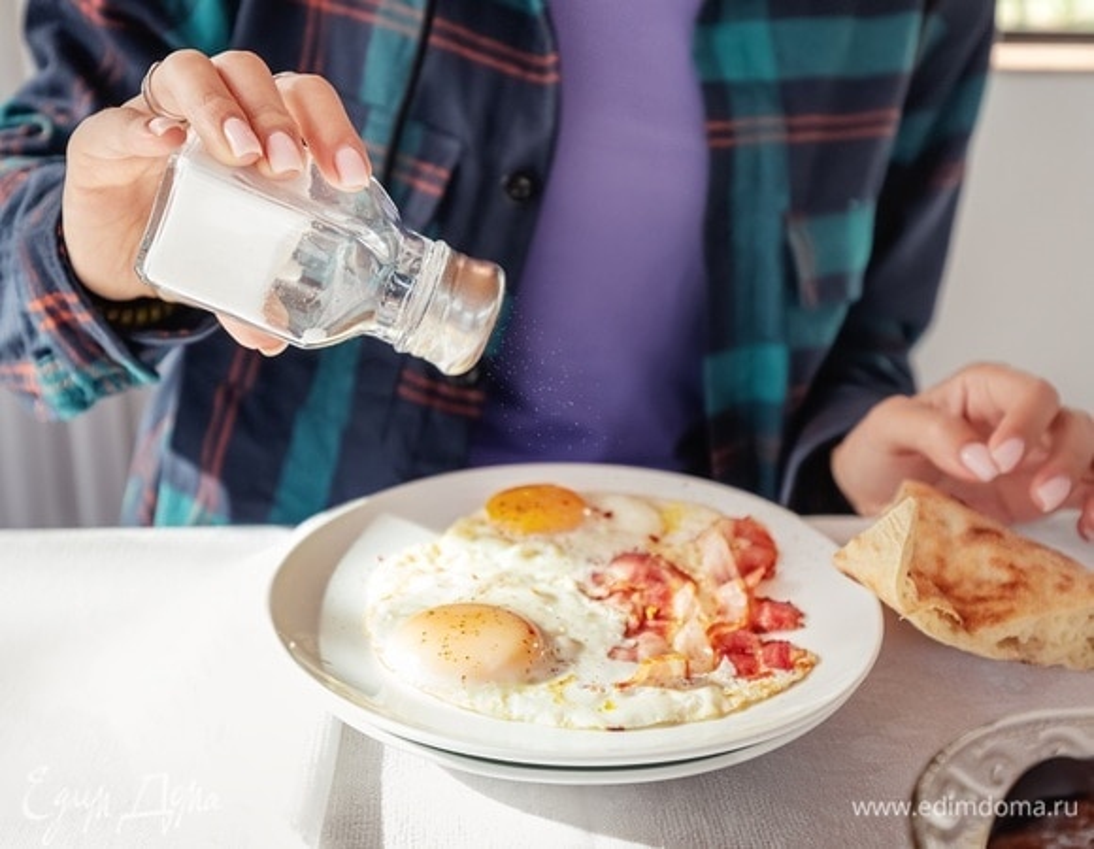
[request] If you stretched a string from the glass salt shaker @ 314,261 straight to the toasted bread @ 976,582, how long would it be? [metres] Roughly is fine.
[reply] Roughly 0.29 metres
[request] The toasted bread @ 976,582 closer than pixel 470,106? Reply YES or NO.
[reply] YES
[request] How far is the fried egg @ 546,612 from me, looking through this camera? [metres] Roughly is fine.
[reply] Roughly 0.72 metres
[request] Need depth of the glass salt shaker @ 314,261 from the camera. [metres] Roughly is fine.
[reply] Roughly 0.66 metres
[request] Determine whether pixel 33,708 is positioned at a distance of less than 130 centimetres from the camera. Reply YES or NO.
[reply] YES
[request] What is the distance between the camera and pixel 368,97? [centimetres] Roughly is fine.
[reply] Roughly 90 centimetres
